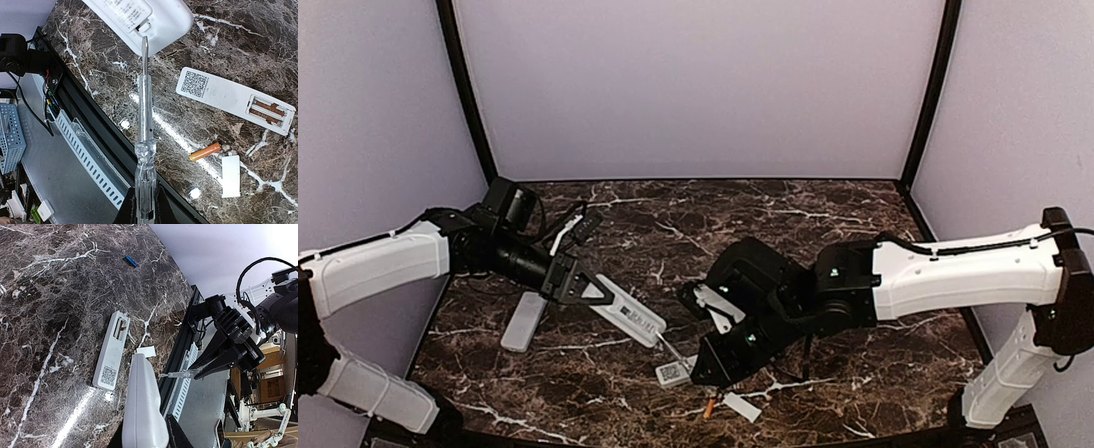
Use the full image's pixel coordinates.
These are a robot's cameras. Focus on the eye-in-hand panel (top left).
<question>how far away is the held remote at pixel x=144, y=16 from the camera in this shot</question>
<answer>approx. 7.8 cm</answer>
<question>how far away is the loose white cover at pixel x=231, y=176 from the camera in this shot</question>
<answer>approx. 17.5 cm</answer>
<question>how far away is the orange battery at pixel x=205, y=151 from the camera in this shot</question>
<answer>approx. 18.7 cm</answer>
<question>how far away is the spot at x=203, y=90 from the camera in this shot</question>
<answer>approx. 17.5 cm</answer>
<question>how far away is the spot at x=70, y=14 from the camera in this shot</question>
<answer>approx. 32.8 cm</answer>
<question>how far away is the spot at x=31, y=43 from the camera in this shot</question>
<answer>approx. 43.2 cm</answer>
